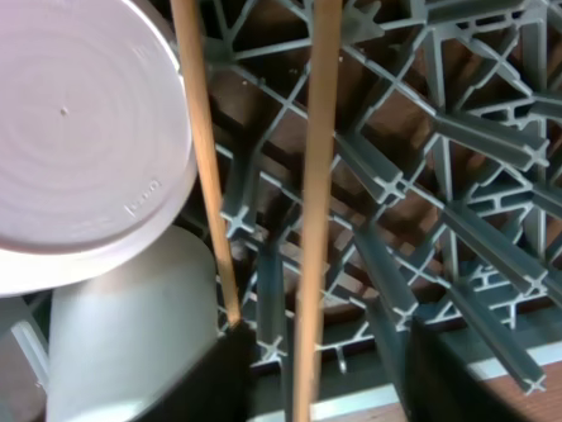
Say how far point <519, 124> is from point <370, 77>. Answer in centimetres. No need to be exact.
8 cm

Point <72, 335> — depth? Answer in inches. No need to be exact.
6 in

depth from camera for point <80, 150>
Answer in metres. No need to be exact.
0.12 m

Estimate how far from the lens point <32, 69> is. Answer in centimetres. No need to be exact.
11 cm

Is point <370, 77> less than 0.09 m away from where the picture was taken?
No

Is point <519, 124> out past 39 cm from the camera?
No

